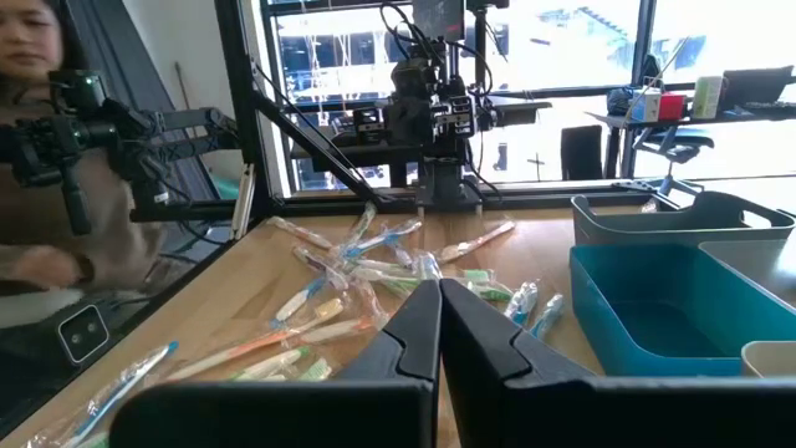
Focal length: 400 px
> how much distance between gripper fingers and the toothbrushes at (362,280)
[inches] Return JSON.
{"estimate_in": 15.4}
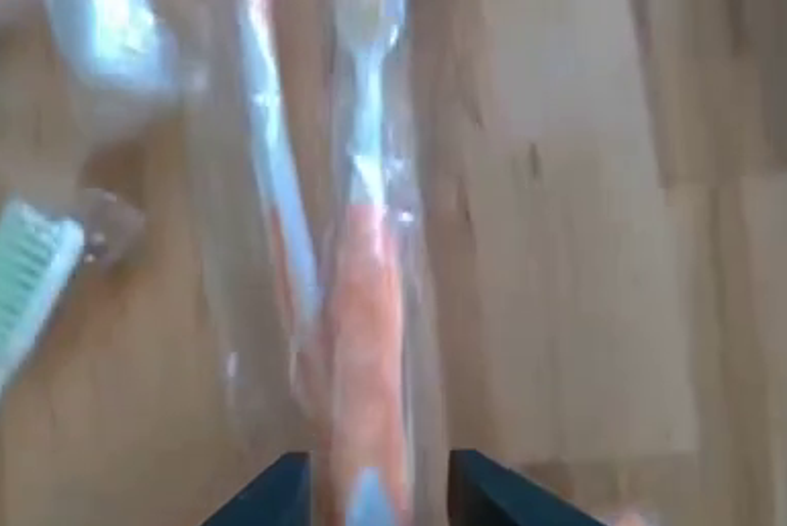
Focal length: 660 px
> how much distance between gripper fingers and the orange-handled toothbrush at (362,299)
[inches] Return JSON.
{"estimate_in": 1.3}
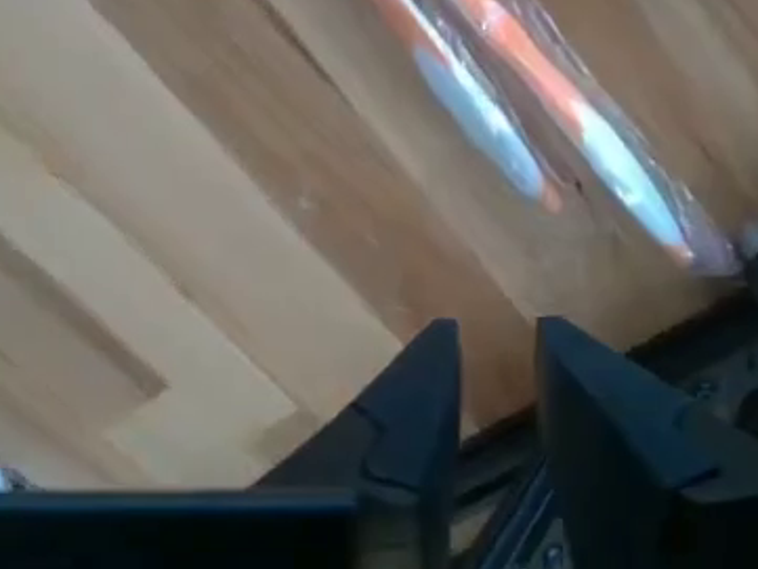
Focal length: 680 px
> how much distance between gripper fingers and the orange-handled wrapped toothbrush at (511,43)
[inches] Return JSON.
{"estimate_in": 4.6}
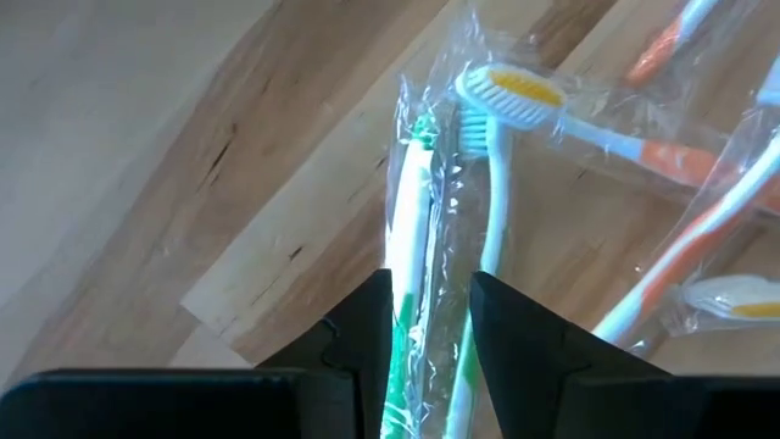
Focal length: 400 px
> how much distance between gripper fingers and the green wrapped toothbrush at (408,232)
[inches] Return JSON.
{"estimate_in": 1.0}
